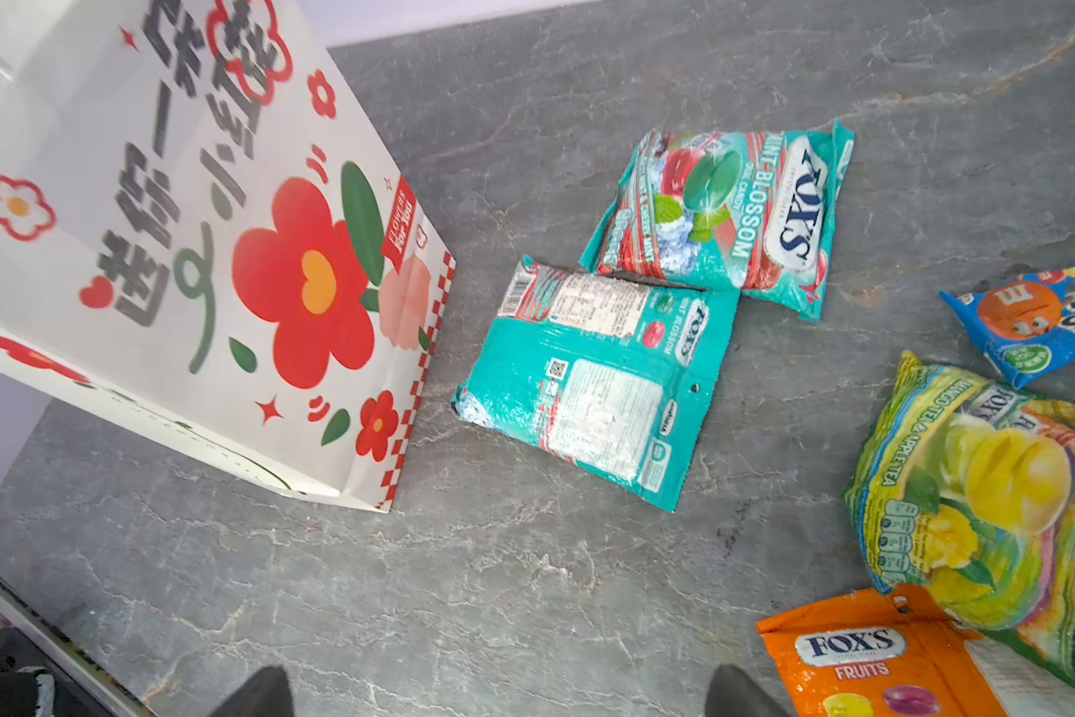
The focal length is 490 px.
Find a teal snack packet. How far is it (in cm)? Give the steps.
Location: (718, 216)
Edges: (623, 177), (834, 223)
Span in pixels = √((834 - 623)² + (223 - 177)²) = 216 px
Real span ≈ 13.8 cm
Depth = focal length × real span / span in pixels = 490 × 13.8 / 216 = 31.3 cm
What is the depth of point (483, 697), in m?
0.290
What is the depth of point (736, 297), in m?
0.301
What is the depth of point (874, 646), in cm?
22.2
